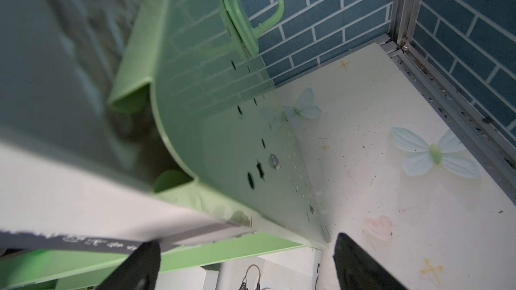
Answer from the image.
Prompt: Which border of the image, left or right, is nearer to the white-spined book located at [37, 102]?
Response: left

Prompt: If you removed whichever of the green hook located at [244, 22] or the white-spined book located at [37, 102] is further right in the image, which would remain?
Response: the white-spined book

